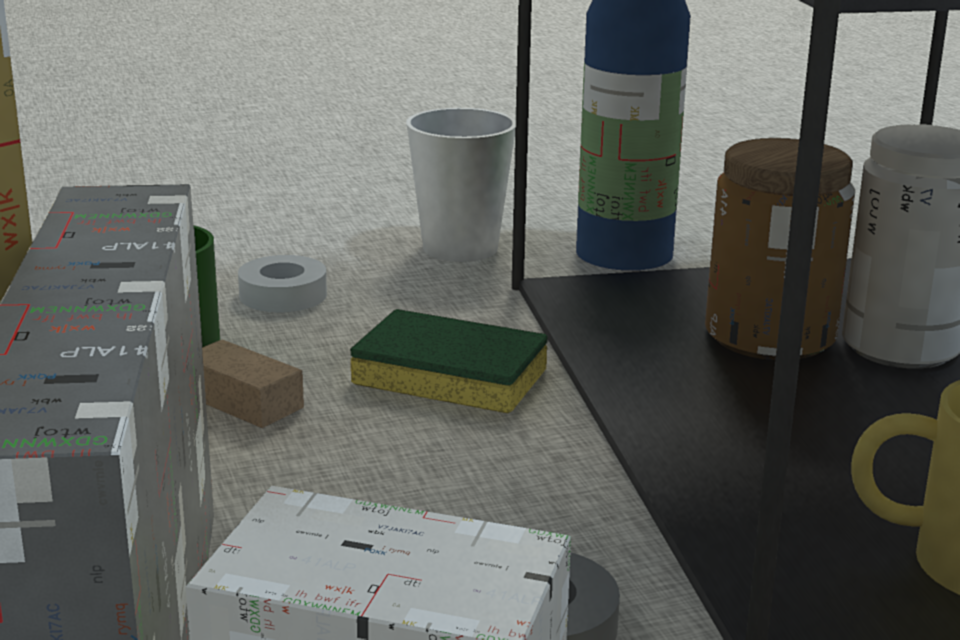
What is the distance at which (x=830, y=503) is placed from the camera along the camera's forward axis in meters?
0.754

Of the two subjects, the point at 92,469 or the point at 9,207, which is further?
the point at 9,207

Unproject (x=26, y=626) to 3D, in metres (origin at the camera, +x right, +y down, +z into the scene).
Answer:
(-0.145, 0.098, 0.456)

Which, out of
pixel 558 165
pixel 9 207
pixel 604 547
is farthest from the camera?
pixel 558 165

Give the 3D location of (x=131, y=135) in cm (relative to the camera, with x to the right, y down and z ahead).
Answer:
(-34.0, -18.0, 138.8)

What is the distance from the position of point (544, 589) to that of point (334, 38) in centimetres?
146.4

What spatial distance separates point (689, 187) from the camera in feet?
4.145

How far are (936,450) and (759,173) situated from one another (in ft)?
0.821

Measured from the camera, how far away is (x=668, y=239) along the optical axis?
108.3 cm

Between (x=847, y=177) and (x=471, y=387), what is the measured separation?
0.267 metres

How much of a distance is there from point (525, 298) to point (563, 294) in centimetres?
2.8

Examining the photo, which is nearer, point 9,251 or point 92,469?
point 92,469

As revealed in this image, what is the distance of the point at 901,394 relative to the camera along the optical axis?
0.874m

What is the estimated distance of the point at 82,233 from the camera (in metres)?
0.609

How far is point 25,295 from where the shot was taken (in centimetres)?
54.6

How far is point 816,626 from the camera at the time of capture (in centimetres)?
65.3

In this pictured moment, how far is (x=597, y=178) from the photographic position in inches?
41.70

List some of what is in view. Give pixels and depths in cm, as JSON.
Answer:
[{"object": "box", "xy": [250, 384], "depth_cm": 83.2}]
